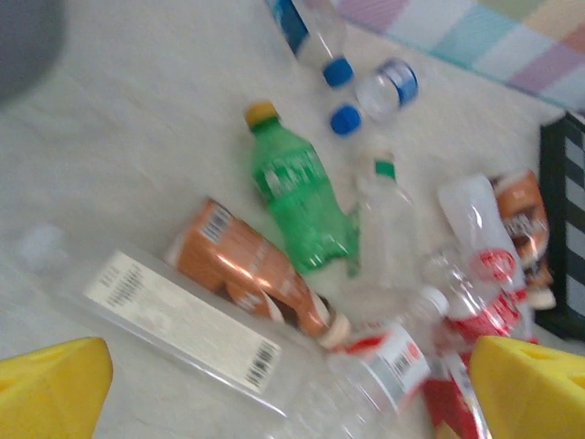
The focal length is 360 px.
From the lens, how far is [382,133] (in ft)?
1.448

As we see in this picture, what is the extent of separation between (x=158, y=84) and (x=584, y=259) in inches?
21.57

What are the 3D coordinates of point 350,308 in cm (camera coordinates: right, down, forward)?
(6.1, 8.4, 34.5)

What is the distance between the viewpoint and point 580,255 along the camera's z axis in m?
0.456

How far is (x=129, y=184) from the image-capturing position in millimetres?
300

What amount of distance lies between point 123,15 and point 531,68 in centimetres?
62.9

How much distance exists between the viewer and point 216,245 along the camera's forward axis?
24.7 centimetres

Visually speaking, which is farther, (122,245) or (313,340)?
(313,340)

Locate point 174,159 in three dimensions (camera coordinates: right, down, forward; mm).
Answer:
(-102, -55, 323)

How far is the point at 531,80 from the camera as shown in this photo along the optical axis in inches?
24.75

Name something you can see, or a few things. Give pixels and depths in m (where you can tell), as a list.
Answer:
- copper bottle (245, 267): 0.256 m
- clear white-labelled bottle (175, 320)

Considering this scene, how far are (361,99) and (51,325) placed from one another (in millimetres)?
365

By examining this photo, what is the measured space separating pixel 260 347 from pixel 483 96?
54.1 cm

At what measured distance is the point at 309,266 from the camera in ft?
0.998

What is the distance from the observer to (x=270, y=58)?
1.341ft

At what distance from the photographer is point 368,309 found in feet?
1.110

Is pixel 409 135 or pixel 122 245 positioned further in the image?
pixel 409 135

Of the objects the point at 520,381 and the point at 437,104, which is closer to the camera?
the point at 520,381
